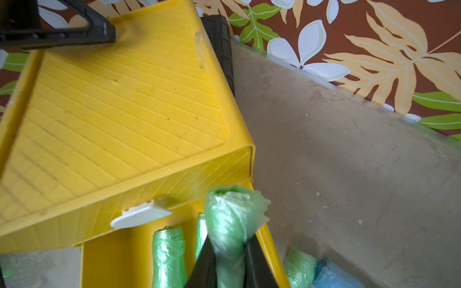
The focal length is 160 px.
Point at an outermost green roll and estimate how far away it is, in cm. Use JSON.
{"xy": [170, 277], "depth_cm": 16.6}
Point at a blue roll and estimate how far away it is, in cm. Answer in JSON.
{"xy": [332, 277], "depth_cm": 20.9}
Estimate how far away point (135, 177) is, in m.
0.099
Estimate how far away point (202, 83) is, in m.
0.130
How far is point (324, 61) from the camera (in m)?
0.401
